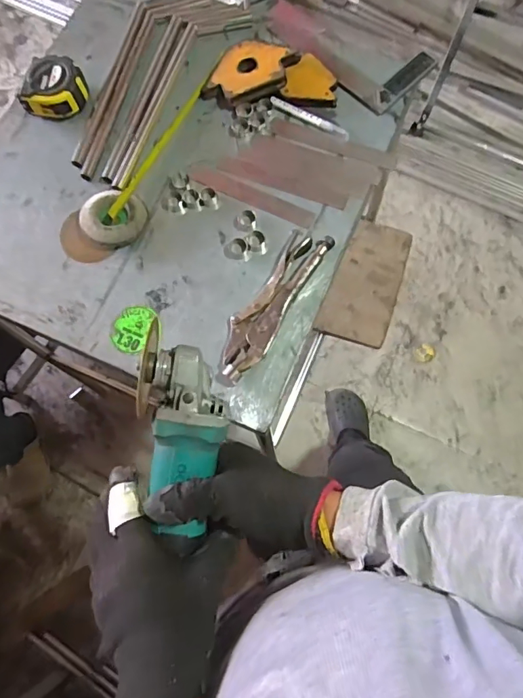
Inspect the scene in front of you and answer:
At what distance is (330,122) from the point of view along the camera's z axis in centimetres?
70.0

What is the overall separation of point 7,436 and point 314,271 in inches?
36.74

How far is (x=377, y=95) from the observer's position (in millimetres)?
705

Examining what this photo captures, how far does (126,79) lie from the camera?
2.393ft

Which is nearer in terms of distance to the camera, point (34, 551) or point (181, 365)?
point (181, 365)

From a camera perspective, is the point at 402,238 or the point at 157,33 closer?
the point at 157,33

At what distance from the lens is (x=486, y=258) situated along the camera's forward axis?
1.633 m

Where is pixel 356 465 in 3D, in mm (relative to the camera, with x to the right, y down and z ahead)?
(159, 194, 798)

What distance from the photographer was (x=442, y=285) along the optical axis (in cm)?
158.7

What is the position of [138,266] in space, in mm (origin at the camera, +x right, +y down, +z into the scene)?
(-168, -112, 654)

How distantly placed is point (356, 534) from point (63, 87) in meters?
0.703

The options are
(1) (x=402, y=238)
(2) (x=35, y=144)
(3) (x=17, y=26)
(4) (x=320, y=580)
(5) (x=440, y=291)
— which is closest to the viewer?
(4) (x=320, y=580)

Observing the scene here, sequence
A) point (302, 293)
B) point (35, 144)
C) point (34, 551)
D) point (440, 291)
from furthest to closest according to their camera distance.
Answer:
point (440, 291)
point (34, 551)
point (35, 144)
point (302, 293)

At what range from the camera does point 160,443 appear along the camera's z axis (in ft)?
1.411

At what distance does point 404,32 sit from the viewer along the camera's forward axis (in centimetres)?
191.5

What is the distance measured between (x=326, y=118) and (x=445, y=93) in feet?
4.467

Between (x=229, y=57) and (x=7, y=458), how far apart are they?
1.028 metres

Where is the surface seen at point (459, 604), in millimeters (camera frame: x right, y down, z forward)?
(139, 179, 336)

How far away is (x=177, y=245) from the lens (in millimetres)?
662

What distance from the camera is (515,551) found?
33.3 cm

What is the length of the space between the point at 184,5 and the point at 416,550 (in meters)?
0.855

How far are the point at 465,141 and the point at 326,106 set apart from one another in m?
1.295

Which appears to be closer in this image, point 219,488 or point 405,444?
point 219,488
